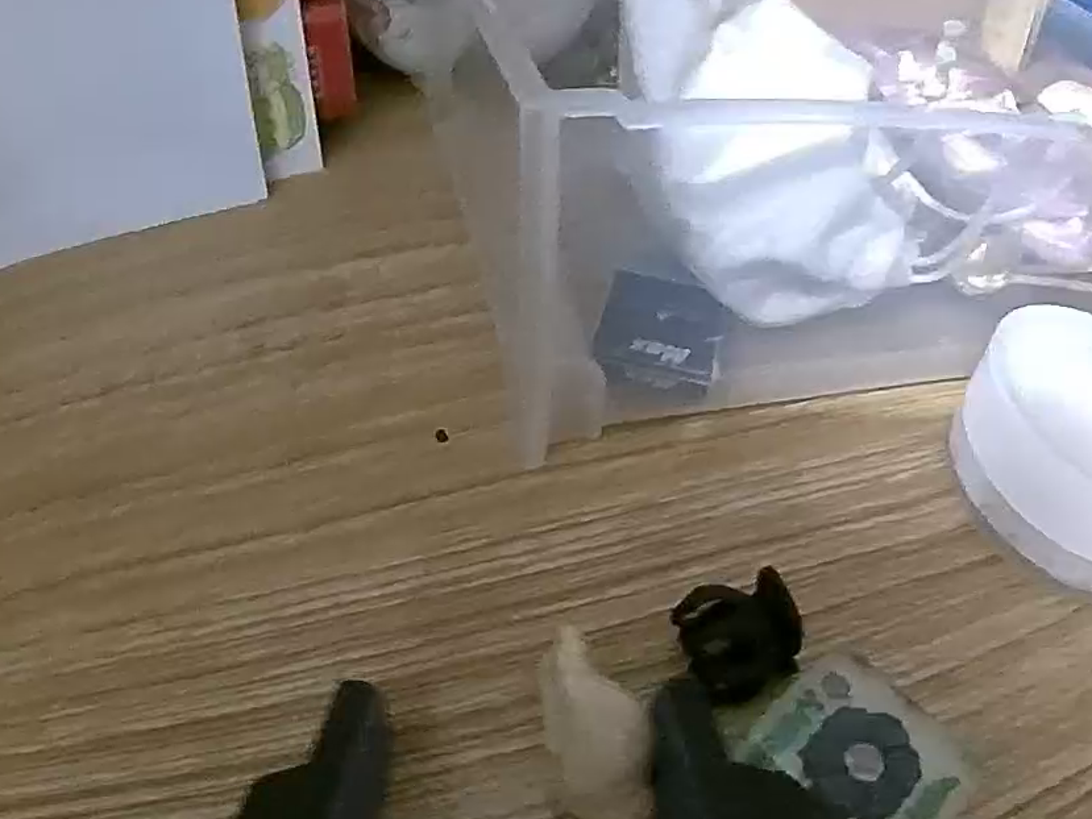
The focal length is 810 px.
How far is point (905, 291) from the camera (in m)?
0.153
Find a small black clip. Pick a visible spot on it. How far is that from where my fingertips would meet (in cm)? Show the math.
Where the fingertips would meet: at (519, 711), depth ≈ 13.1 cm
Small black clip: at (737, 637), depth ≈ 12.5 cm
Ahead = object depth - fingertip depth = 12.5 - 13.1 = -0.6 cm
Right of the fingertips ≈ 3.5 cm
Down from the fingertips ≈ -1.3 cm
Straight-line distance = √(ahead² + right² + down²) = √((-0.6)² + 3.5² + (-1.3)²) = 3.8 cm
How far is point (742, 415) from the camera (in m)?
0.174
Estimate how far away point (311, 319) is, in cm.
19.6
